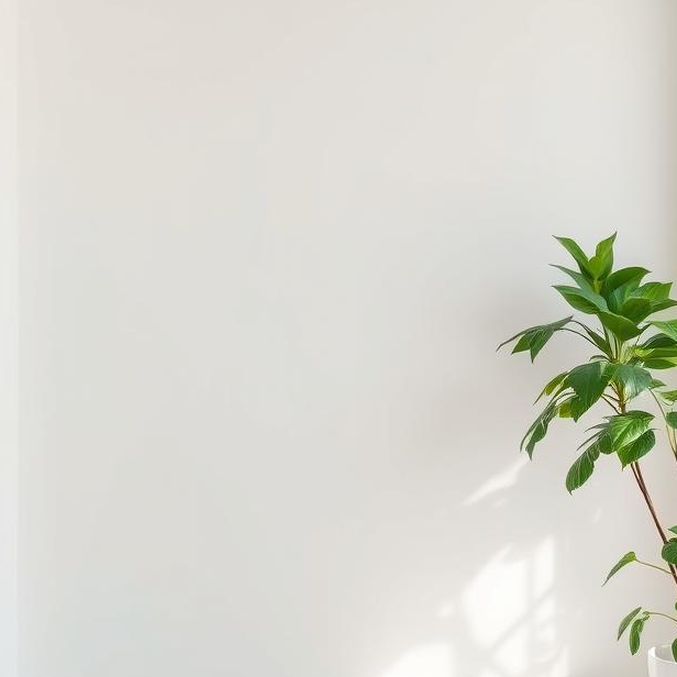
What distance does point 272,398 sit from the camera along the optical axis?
3879 mm

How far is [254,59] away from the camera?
3.96 metres

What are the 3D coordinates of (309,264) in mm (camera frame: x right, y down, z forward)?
(-107, -276, 3898)

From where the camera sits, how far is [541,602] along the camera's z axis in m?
3.76

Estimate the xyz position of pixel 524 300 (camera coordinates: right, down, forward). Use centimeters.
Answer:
(70, -14, 381)

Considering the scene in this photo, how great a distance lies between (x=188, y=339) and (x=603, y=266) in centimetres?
156

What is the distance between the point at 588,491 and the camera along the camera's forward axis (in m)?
3.77

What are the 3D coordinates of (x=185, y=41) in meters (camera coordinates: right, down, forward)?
(-0.57, -1.11, 3.98)

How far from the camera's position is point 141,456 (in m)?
3.90

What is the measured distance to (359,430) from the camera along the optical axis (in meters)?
3.84

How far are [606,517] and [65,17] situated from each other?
9.08ft

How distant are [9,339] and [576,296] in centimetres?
206

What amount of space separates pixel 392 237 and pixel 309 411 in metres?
0.72

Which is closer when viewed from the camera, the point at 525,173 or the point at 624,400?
the point at 624,400

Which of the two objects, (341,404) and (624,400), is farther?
(341,404)

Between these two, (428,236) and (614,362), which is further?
(428,236)

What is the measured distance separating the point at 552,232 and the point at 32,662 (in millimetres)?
2525

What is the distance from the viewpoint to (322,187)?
391cm

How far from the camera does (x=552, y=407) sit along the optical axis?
338 cm

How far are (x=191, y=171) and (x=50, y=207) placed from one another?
1.80 ft

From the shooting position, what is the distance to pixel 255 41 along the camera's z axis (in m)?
3.97
